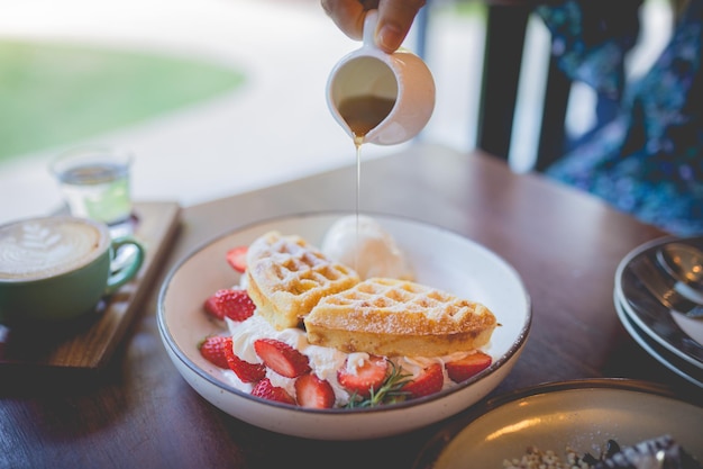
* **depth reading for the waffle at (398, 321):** 0.513 m
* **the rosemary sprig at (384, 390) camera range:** 0.491 m
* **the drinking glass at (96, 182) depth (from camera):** 0.696 m
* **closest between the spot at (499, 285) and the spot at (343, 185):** the spot at (499, 285)
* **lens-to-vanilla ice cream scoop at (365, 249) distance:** 0.621 m
